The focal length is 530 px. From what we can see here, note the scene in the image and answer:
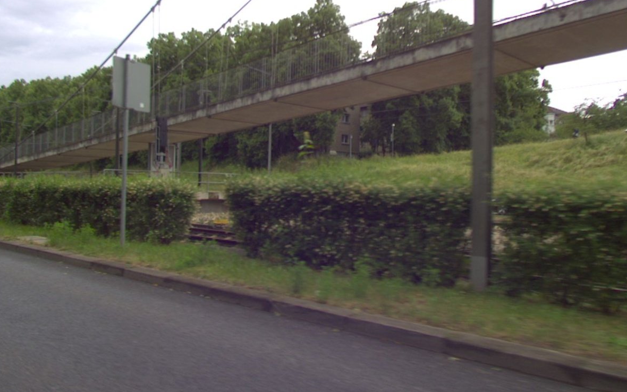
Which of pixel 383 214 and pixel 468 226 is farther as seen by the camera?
pixel 383 214

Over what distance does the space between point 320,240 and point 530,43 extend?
7864 millimetres

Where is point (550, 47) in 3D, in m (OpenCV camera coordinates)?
(5.77, -3.53, 12.86)

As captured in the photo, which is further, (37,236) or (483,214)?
(37,236)

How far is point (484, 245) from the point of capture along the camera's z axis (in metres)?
6.39

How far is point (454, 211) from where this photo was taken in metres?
6.56

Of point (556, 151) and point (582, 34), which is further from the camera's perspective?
point (556, 151)

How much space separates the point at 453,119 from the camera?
5504cm

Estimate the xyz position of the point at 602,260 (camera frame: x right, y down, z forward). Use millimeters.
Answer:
(3042, 652, 5690)

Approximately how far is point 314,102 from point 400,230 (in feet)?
39.9

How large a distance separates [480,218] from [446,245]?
1.77 ft

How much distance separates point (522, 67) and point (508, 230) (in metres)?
9.86

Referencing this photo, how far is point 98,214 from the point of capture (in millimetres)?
12346

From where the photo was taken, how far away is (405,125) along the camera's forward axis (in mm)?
54514

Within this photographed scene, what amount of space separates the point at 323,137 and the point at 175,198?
37056mm

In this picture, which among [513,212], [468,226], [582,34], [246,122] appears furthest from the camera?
[246,122]

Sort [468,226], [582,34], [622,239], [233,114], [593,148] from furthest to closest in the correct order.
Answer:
[593,148], [233,114], [582,34], [468,226], [622,239]

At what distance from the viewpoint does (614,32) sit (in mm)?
11846

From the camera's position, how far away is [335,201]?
7.72 m

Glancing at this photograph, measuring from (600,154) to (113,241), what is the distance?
125ft

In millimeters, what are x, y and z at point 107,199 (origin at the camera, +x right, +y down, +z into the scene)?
(-4763, 74, 12197)

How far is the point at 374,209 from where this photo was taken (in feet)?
24.1

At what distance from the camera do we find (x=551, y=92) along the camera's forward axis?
77.8 m
